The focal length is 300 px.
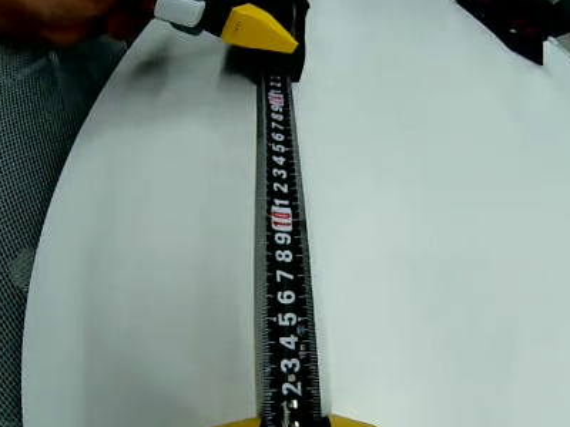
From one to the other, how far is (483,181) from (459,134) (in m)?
0.042

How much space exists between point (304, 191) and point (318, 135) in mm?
45

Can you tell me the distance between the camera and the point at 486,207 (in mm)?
161

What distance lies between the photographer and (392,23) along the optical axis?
280mm

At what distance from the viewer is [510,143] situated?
191 millimetres

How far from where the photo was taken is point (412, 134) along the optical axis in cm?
18.9

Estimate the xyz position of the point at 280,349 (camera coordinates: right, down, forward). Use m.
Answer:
(-0.002, 0.052, 0.108)

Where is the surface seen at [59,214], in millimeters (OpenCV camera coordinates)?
(-158, -7, 169)

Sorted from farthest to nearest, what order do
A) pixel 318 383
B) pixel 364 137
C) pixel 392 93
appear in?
pixel 392 93
pixel 364 137
pixel 318 383

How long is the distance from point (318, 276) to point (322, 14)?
29.3cm

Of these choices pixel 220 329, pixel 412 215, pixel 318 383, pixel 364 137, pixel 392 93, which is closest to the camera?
pixel 318 383

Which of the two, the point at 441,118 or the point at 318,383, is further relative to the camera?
the point at 441,118

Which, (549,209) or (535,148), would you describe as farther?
(535,148)

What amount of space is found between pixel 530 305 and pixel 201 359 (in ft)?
0.613

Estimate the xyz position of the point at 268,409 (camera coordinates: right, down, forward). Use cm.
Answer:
(-0.7, 7.2, 9.4)

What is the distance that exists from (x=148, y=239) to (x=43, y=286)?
8.4 centimetres

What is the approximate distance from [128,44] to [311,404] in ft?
1.360

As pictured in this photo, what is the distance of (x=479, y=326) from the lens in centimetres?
12.6

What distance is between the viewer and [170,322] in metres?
0.132

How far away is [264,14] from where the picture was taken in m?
0.168

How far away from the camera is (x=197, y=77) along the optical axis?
23.0 cm

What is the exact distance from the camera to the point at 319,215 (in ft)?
0.521

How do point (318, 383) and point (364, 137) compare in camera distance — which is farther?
point (364, 137)
